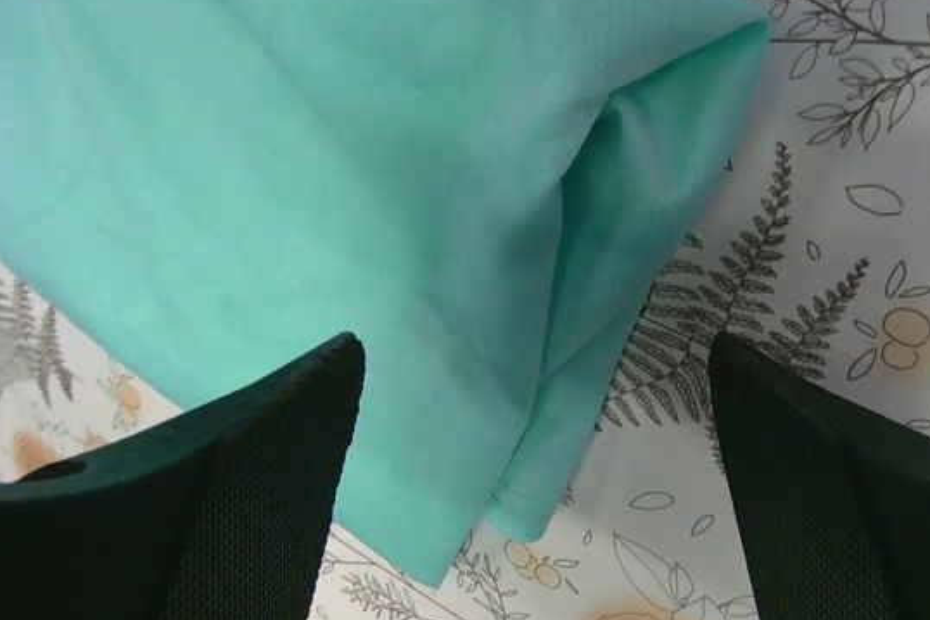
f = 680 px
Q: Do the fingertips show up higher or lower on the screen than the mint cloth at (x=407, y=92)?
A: Lower
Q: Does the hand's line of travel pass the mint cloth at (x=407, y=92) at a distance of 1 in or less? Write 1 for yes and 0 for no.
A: 0
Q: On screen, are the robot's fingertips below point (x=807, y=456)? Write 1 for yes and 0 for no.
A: 0
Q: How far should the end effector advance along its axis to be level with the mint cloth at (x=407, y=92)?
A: Around 3.3 cm
